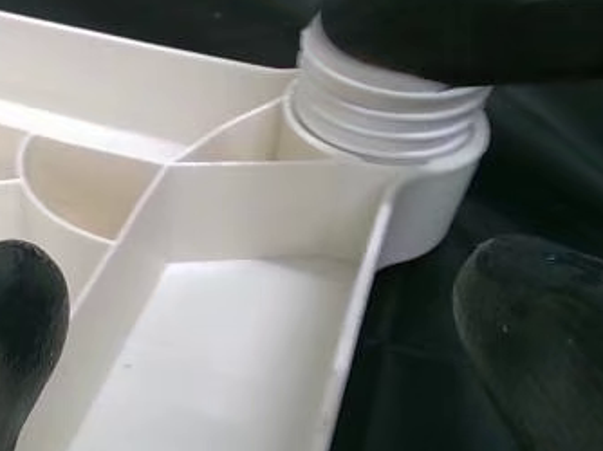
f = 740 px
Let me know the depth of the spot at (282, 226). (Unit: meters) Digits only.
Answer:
0.189
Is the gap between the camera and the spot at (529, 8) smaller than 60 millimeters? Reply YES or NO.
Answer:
NO.
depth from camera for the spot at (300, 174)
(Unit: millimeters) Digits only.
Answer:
181
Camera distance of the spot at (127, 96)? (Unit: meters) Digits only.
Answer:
0.211
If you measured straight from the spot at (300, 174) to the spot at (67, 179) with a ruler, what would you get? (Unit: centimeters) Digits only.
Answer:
6.3
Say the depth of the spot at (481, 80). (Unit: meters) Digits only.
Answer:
0.157
